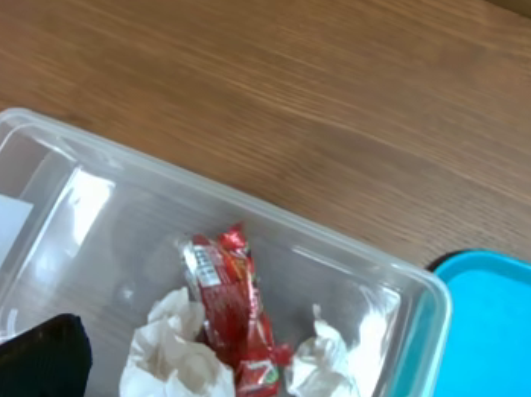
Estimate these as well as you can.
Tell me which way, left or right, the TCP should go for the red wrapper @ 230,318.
From what I can see, left.

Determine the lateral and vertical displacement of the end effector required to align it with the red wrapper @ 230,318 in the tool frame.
You'd move 6.8 centimetres left and 18.2 centimetres down.

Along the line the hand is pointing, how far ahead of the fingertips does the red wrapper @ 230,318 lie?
It's 20.0 centimetres.

